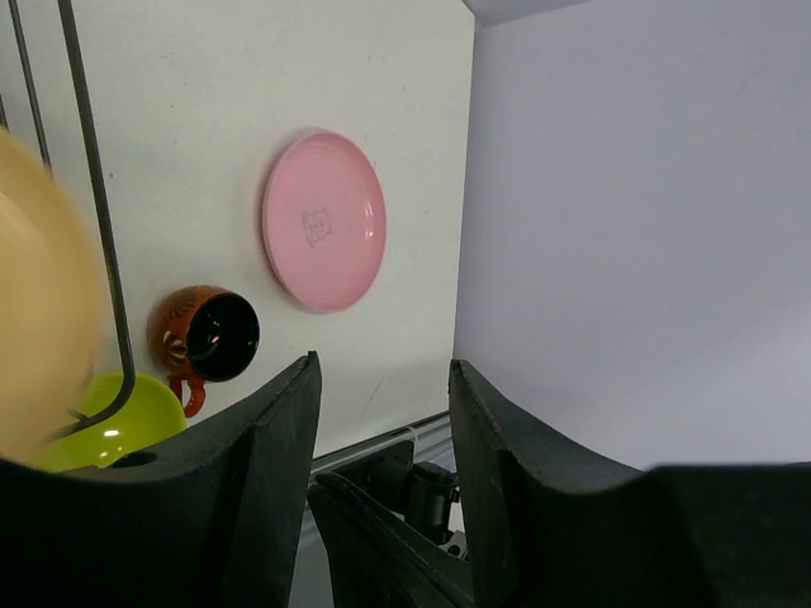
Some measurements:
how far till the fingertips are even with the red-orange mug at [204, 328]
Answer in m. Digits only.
0.179
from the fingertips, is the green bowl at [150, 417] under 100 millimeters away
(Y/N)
N.
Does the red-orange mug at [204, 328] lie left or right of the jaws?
left
